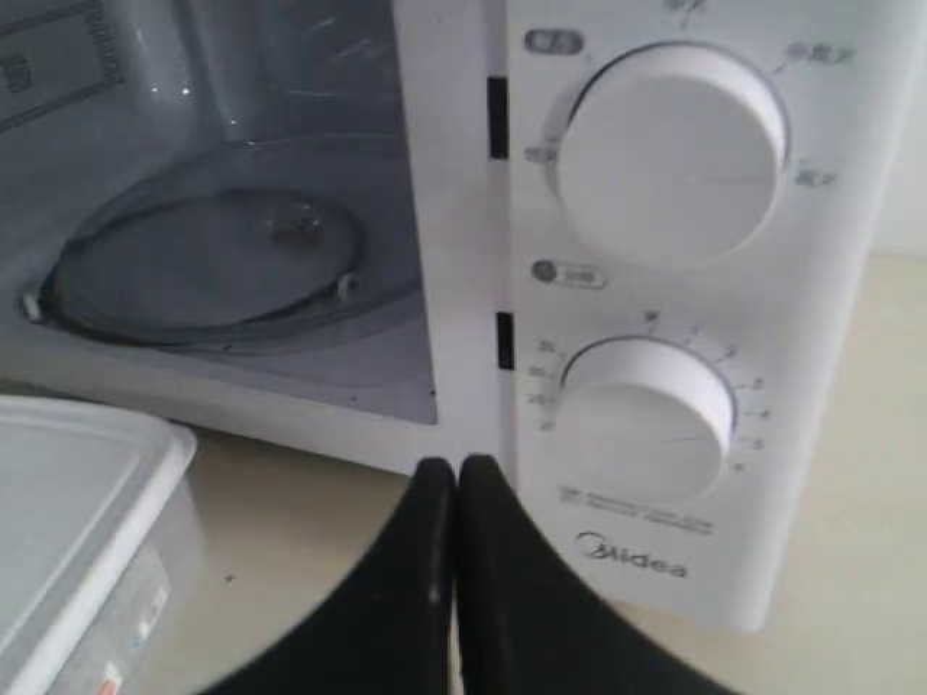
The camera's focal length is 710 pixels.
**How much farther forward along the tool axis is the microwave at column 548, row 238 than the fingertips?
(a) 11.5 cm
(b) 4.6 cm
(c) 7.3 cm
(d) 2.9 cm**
c

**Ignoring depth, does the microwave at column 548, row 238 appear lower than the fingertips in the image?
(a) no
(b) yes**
a

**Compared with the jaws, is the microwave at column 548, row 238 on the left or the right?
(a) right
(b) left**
a

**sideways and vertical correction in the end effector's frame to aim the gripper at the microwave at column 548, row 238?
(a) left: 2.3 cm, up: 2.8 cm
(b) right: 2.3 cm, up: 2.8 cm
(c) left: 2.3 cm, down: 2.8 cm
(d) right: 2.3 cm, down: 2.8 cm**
b

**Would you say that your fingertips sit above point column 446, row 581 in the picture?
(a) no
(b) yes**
b

